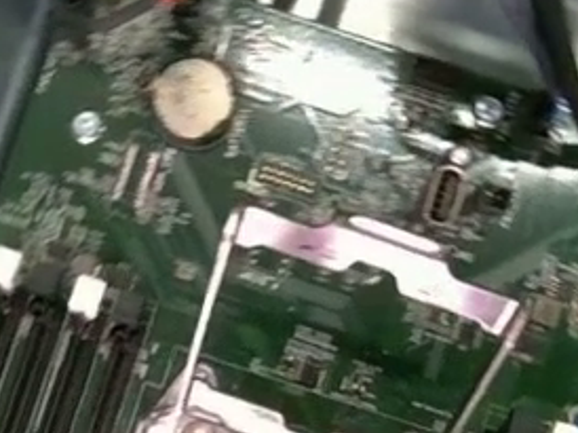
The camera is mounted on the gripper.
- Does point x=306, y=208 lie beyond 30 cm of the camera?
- No
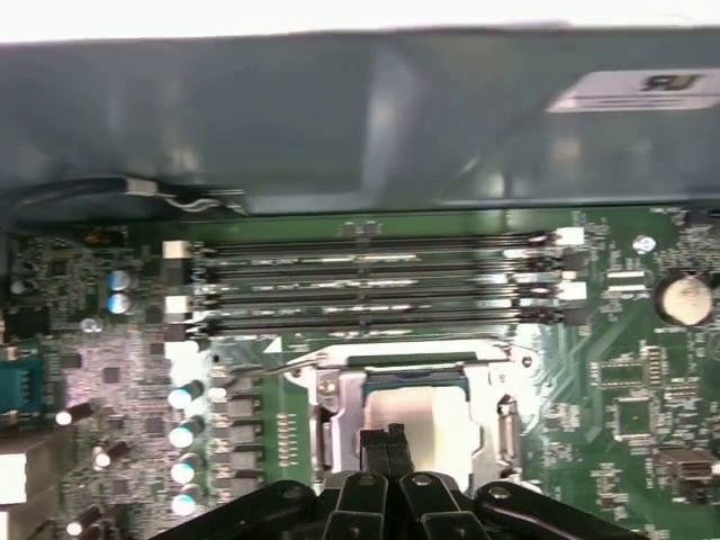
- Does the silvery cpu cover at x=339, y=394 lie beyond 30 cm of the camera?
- No
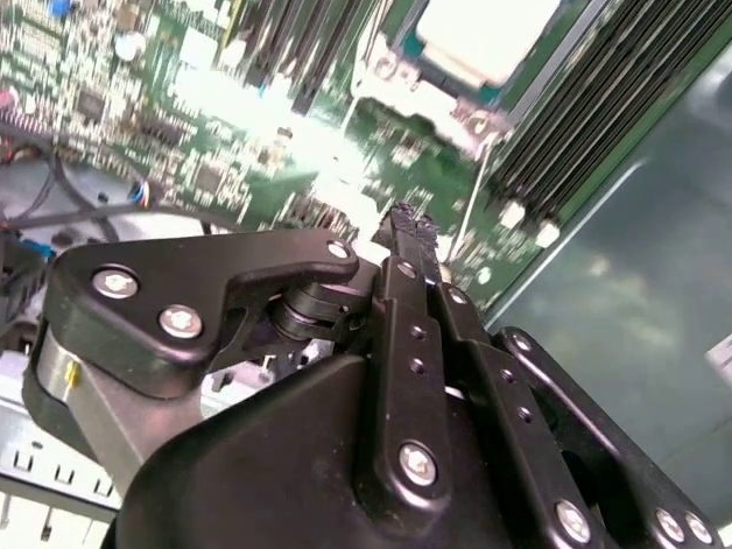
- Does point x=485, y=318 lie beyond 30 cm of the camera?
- No
